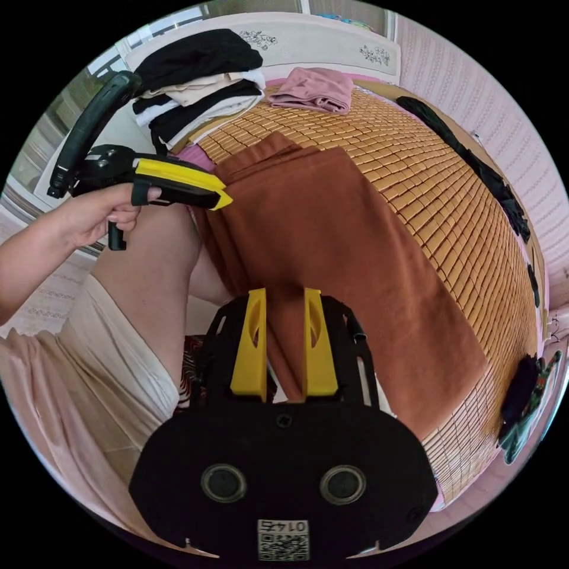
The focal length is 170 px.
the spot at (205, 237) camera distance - 22.3 cm.
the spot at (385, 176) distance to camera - 25.4 cm.
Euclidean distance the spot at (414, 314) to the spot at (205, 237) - 30.3 cm.
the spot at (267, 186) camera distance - 19.8 cm.
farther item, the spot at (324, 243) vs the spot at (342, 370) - The spot at (324, 243).
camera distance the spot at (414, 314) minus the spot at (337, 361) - 9.9 cm.
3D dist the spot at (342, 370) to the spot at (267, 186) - 22.5 cm.
